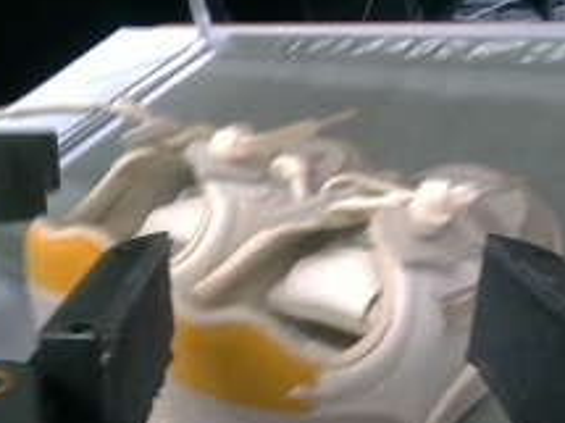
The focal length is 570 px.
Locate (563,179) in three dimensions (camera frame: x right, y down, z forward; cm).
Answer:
(11.8, -1.3, 24.4)

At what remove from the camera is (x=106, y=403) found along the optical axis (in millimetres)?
69

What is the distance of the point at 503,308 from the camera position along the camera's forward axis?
90 mm

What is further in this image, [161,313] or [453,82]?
[453,82]

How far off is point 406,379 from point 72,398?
0.09 metres

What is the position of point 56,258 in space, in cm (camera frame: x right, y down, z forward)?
(-5.9, 1.2, 14.7)

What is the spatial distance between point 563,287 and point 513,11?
1846 millimetres

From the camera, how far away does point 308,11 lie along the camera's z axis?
142.3 centimetres

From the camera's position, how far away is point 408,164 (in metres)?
0.28

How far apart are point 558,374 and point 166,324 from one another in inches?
2.39

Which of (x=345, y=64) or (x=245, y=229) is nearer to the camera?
(x=245, y=229)

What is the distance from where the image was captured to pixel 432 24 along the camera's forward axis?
38.9 centimetres

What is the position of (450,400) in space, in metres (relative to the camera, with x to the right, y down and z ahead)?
(0.046, 0.052, 0.154)

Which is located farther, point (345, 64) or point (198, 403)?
point (345, 64)

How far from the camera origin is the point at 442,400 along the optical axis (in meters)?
0.15

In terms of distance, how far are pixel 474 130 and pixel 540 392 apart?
22.5cm

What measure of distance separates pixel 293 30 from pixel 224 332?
38.1 cm

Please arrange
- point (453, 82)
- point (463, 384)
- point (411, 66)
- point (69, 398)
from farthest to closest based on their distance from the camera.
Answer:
point (411, 66) > point (453, 82) > point (463, 384) > point (69, 398)

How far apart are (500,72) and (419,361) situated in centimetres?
23.8

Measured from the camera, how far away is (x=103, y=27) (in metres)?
1.04

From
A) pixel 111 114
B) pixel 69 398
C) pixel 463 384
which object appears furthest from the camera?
pixel 111 114

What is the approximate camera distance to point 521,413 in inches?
3.39

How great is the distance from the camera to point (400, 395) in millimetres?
136
